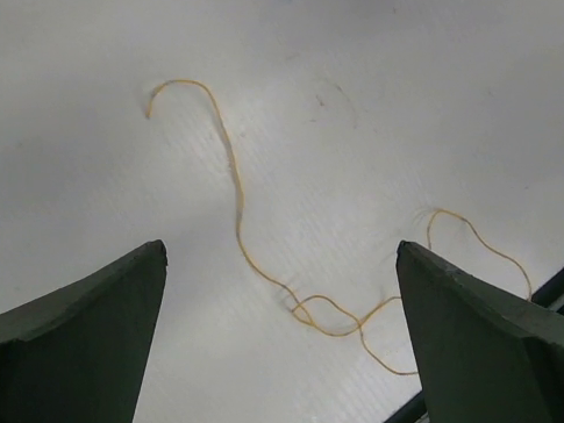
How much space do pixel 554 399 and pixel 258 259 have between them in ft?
0.820

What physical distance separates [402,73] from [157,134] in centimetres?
17.7

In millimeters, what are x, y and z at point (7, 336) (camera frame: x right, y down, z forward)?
(-45, 20, 75)

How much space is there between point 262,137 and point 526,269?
0.252m

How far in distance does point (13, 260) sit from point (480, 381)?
0.260m

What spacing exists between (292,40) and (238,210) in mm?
117

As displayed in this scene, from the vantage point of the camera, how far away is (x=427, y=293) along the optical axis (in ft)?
0.396

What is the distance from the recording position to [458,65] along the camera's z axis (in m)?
0.336

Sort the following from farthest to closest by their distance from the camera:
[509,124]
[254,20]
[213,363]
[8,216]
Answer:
1. [509,124]
2. [213,363]
3. [254,20]
4. [8,216]

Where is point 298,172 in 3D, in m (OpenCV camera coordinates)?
(0.011, -0.026, 0.308)

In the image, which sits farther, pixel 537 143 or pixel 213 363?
pixel 537 143

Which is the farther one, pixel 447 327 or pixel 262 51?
pixel 262 51

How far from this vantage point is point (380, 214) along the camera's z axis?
0.332 metres

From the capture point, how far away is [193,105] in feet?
0.925

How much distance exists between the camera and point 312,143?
309 millimetres

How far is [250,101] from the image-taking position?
0.960 feet

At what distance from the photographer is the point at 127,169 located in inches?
10.82

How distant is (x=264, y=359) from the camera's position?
0.318m

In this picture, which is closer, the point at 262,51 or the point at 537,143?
the point at 262,51

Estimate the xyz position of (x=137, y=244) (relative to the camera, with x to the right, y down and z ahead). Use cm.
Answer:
(-8.9, 2.0, 28.2)

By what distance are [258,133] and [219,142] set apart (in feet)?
0.088

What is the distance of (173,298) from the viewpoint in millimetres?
293

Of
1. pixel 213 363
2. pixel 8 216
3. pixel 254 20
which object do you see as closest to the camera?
pixel 8 216
